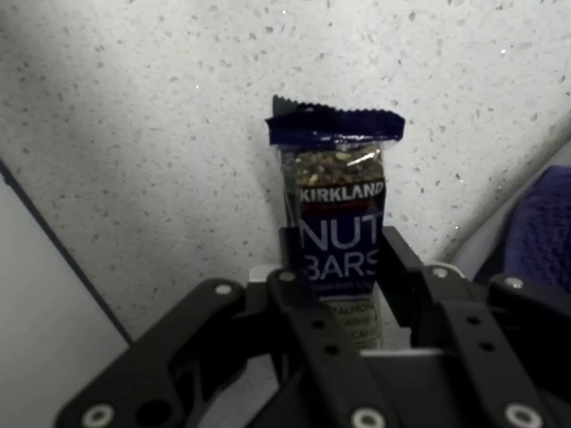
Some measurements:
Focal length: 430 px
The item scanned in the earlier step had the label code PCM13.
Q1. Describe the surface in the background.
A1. A pale, speckled surface

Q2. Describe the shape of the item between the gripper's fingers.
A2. It is a long, roughly rectangular bar with flat, crimped wrapper at its end.

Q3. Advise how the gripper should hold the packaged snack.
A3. Gently, to avoid crushing it

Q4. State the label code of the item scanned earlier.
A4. The label code of the item scanned earlier was PCM13.

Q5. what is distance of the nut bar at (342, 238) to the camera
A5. 15.1 centimeters

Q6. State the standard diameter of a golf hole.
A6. 4.25 inches (about 108 mm)

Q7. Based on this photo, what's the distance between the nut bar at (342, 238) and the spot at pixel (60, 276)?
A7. 15.4 centimeters

